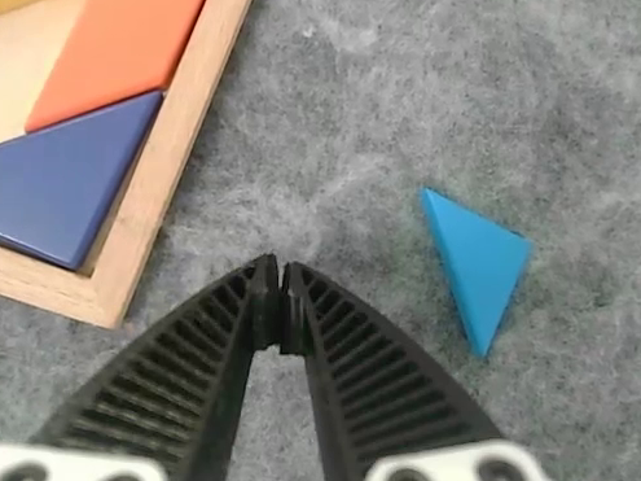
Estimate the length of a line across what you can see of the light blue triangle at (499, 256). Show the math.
True span ≈ 2.6 cm
Edge pixels: (445, 275), (530, 246)
Span in pixels = √((530 - 445)² + (275 - 246)²) = 90 px
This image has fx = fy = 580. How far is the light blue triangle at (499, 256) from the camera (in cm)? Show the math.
Distance from the camera = focal length × true span / span in pixels = 580 × 2.6 / 90 = 16.8 cm
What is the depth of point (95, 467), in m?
0.071
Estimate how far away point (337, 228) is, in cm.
16.3
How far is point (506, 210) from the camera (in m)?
0.172
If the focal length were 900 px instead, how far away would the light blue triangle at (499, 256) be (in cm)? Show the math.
Distance from the camera = focal length × true span / span in pixels = 900 × 2.6 / 90 = 26.0 cm
